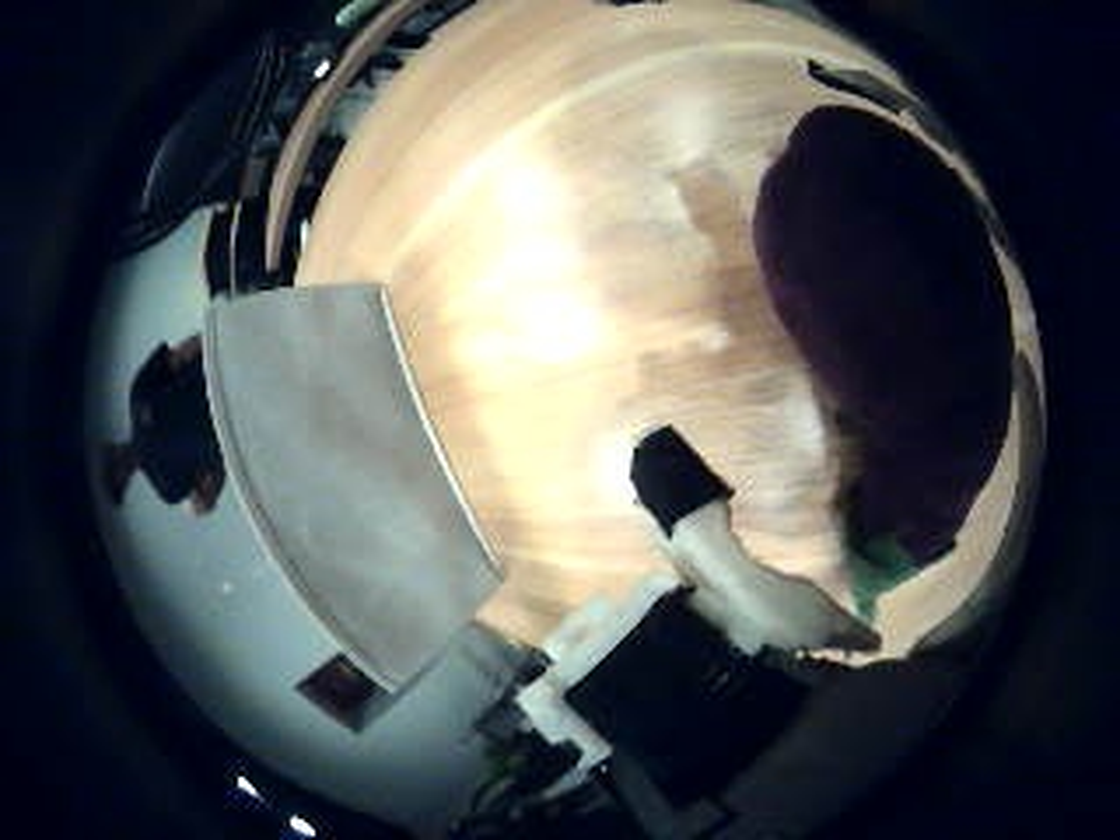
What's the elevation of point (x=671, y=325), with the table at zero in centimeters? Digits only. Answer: 0.0
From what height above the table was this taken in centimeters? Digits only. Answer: 12.0
